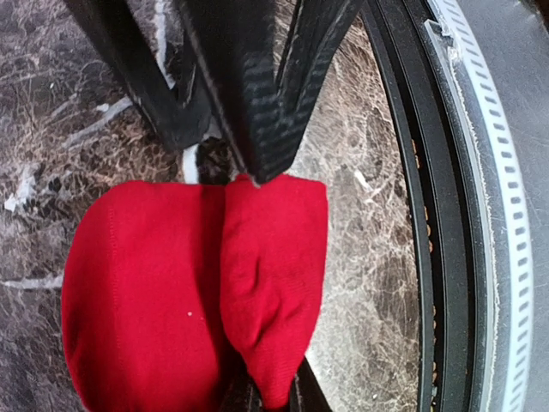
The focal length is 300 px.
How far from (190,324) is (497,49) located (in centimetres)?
32.3

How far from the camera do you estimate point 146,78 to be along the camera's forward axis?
2.84 inches

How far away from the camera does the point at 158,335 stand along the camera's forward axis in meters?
0.08

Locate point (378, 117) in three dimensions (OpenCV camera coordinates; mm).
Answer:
(55, -45, 135)

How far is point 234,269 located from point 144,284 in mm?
33

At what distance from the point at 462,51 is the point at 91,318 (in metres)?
0.27

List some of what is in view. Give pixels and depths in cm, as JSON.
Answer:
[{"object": "bright red sock", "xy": [154, 292], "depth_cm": 8.7}]

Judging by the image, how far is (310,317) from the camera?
0.247 ft

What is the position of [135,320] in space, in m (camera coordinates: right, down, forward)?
(-0.041, 0.036, 0.082)

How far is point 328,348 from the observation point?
0.359 feet

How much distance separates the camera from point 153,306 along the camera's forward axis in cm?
8.5

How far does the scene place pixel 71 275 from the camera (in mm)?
79

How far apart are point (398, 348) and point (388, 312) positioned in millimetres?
20

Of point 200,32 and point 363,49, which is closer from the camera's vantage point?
point 200,32

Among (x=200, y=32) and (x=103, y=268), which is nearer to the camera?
(x=200, y=32)

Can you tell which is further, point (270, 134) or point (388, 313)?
point (388, 313)

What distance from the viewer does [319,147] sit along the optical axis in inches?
4.83

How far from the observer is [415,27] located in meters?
0.16
